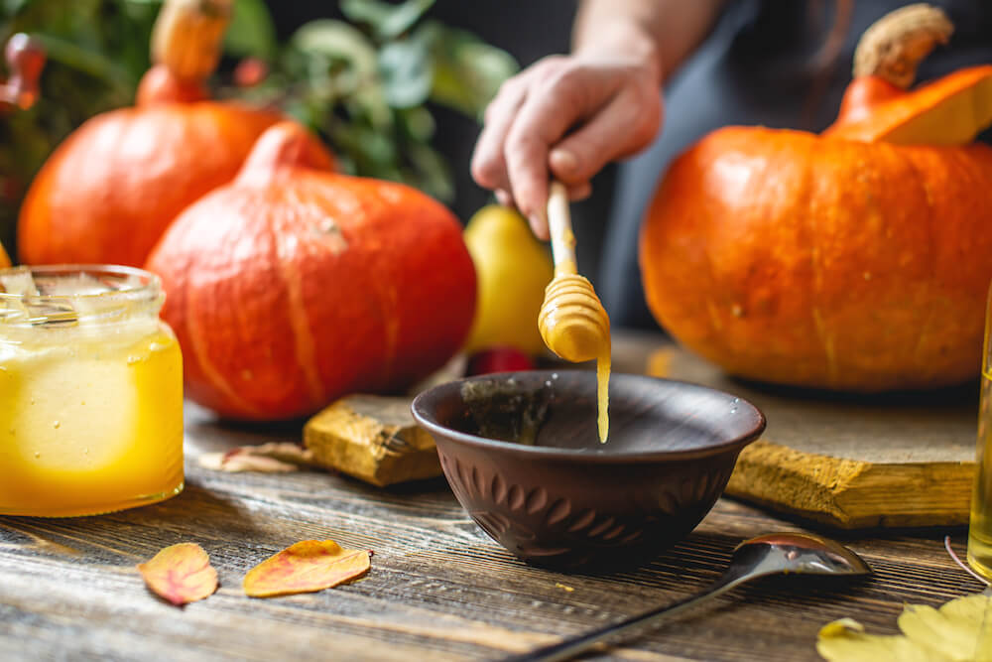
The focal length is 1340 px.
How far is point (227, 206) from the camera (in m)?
0.657
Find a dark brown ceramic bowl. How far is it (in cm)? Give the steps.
Pixel: (582, 471)
Endpoints: (439, 454), (731, 465)
Apparent size = sqrt((731 - 439)^2 + (465 - 454)^2) = 292 px
Real size ≈ 10.3 cm
Depth = focal length * real size / apparent size = 1340 * 10.3 / 292 = 47.3 cm
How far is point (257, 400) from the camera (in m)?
0.649
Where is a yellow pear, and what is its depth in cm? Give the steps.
Pixel: (507, 280)
Endpoints: (501, 206), (511, 345)
Apparent size = sqrt((511 - 501)^2 + (345 - 206)^2) = 139 px
Real size ≈ 8.7 cm
Depth = focal length * real size / apparent size = 1340 * 8.7 / 139 = 83.9 cm
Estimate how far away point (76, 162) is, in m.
0.801
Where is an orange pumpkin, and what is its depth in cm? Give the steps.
Pixel: (310, 283)
Endpoints: (168, 295), (474, 271)
Apparent size = sqrt((474 - 168)^2 + (295 - 271)^2) = 307 px
Real size ≈ 14.9 cm
Depth = focal length * real size / apparent size = 1340 * 14.9 / 307 = 65.0 cm
